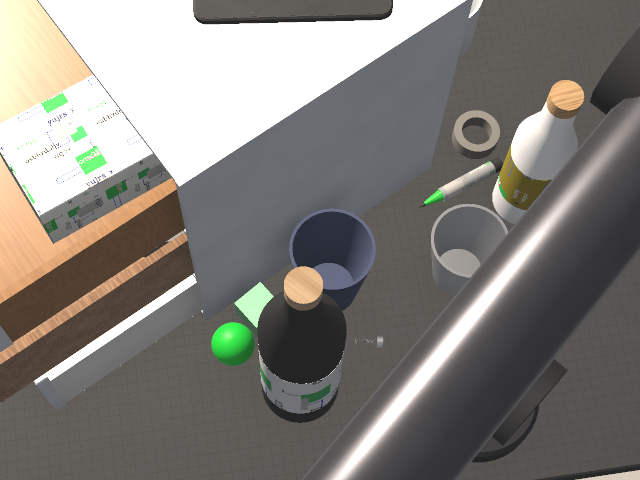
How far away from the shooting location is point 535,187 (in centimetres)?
118.7

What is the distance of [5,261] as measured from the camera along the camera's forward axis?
1.008 m

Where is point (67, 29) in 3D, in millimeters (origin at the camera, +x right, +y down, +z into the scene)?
(-200, -166, 967)

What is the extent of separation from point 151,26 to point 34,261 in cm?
21.6

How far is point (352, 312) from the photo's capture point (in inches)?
48.75

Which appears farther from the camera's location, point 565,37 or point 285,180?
point 565,37

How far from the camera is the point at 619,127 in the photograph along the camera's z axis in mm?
738

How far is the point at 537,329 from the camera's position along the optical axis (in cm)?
70.0

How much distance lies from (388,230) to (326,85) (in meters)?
0.343

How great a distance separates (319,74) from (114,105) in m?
0.172

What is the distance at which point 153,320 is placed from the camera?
1161 mm

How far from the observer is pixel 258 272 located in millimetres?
1212

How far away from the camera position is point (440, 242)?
1228 mm

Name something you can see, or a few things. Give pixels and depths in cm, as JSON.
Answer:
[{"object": "cup", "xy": [463, 243], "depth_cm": 125.1}, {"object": "ball", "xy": [233, 344], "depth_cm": 118.0}]

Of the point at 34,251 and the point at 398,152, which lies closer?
the point at 34,251

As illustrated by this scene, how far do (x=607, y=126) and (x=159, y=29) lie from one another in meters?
0.388

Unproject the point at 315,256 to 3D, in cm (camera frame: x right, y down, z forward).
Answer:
(-0.5, 1.7, 123.1)

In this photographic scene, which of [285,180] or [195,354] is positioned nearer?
[285,180]
